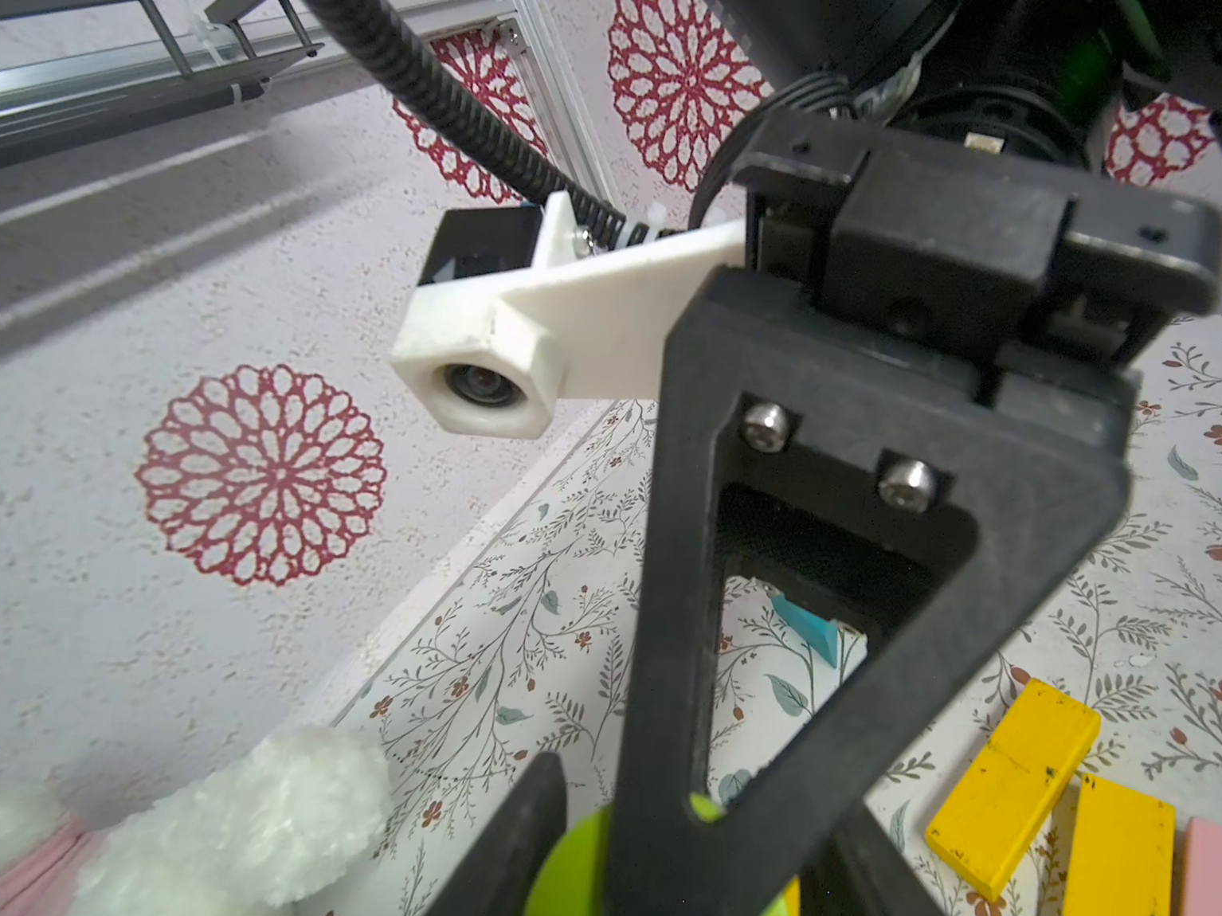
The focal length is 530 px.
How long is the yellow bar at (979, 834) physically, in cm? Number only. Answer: 9.1
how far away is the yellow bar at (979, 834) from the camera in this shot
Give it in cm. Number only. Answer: 22.5
